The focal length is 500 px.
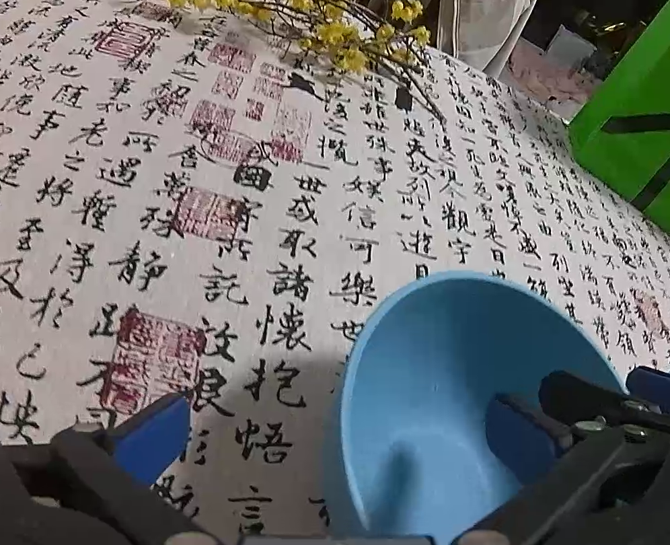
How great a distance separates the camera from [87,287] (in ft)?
0.688

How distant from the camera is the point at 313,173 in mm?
320

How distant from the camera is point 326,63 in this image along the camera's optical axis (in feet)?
1.381

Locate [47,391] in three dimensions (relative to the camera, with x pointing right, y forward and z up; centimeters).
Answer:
(-11.6, 17.5, -4.8)

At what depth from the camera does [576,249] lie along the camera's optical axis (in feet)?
1.330

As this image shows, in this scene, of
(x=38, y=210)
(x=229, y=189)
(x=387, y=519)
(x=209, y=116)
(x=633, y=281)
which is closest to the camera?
(x=387, y=519)

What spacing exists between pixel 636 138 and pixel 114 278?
21.14 inches

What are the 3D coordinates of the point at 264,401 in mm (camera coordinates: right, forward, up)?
(-31, 214, -56)

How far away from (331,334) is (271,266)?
0.155 ft

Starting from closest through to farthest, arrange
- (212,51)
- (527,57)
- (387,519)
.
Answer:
1. (387,519)
2. (212,51)
3. (527,57)

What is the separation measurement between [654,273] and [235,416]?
1.504ft

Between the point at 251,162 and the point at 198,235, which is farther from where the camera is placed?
the point at 251,162

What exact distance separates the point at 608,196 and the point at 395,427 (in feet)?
1.461

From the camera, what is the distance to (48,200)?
0.743 ft

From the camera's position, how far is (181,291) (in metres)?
0.230

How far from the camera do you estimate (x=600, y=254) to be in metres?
0.419

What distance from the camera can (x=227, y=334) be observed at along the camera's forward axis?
0.743 ft

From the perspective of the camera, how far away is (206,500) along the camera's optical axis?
0.177m

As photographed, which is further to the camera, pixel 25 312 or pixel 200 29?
pixel 200 29

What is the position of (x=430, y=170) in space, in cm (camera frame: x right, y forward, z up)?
(7.3, 37.9, 7.9)

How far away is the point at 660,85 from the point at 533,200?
8.74 inches

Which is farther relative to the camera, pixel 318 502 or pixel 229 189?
pixel 229 189

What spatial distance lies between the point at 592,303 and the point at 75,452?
1.253ft
